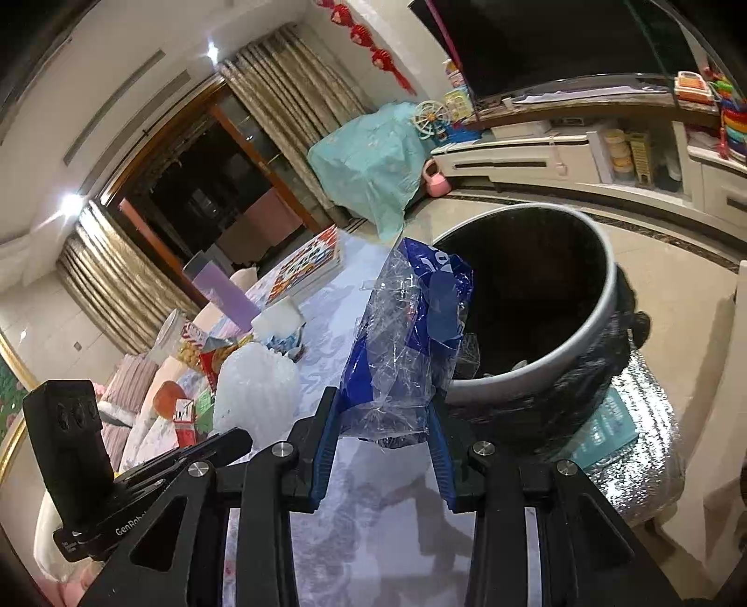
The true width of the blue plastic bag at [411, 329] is 4.3 cm.
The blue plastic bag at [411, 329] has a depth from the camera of 11.8 cm.
